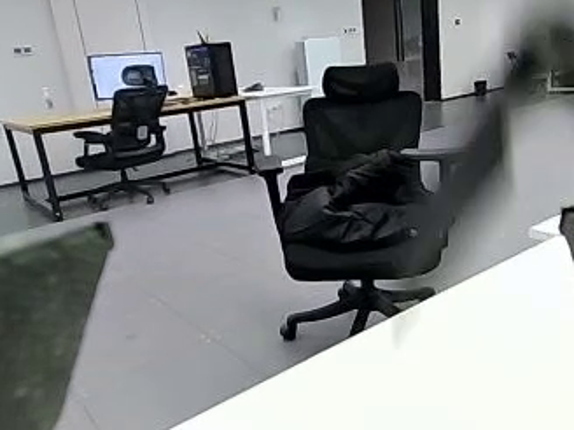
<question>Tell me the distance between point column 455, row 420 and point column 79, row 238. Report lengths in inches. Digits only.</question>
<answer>17.2</answer>
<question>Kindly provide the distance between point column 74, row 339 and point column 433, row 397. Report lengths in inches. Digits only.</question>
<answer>17.9</answer>
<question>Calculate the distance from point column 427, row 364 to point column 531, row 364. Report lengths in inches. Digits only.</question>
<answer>3.8</answer>
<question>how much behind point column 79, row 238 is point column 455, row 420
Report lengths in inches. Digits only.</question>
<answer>14.3</answer>
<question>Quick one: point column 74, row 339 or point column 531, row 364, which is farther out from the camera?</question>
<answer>point column 531, row 364</answer>
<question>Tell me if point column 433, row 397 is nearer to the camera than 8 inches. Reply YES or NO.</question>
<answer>NO</answer>
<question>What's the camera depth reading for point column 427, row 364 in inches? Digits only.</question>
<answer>20.7</answer>
